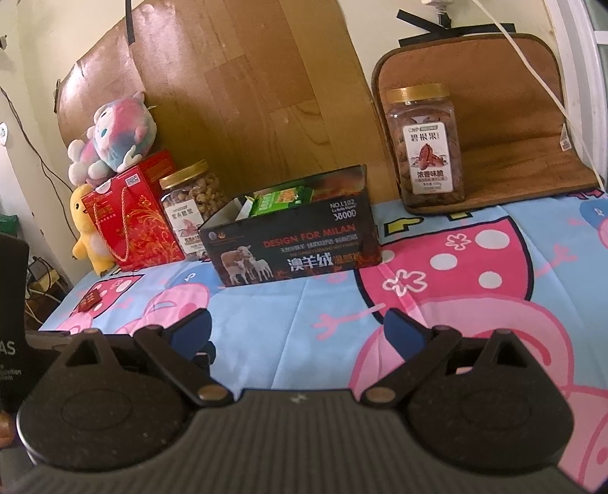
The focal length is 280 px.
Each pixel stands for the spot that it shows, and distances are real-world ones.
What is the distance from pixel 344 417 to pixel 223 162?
21.18 inches

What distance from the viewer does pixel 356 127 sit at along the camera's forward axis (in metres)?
0.443

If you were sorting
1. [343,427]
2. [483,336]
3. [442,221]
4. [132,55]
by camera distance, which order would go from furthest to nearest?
1. [132,55]
2. [442,221]
3. [483,336]
4. [343,427]

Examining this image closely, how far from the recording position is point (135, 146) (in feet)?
1.421

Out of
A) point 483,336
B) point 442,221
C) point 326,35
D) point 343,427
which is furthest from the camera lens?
point 326,35

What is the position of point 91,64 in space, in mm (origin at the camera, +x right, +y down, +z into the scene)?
(-487, -429, 440)

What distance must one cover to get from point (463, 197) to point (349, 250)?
0.640 feet

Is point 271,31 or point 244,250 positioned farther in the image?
point 271,31

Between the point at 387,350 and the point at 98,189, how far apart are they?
21.61 inches

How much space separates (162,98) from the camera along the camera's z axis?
47.4cm

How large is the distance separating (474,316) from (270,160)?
0.428 m

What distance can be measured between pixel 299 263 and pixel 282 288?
0.109 ft

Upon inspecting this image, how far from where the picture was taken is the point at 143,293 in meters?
0.417

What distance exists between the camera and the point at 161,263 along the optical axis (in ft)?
1.689

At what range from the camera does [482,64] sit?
12.26 inches

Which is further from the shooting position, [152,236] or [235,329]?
[152,236]

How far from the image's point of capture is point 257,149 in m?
0.501

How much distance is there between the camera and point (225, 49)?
403 millimetres

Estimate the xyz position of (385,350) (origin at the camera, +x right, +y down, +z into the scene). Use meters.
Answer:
(0.068, 0.081, 0.195)

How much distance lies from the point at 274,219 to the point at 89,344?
0.237 meters

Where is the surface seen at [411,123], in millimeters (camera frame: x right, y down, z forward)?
(149, -155, 321)

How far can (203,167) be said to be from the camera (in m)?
0.437

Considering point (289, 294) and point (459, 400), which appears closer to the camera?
point (459, 400)
